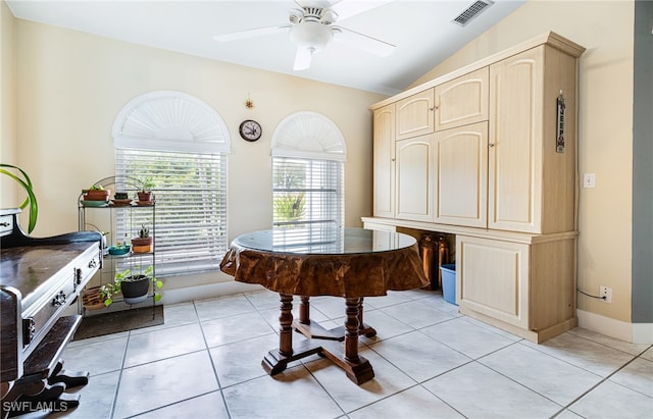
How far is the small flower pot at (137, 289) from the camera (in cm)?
280.0
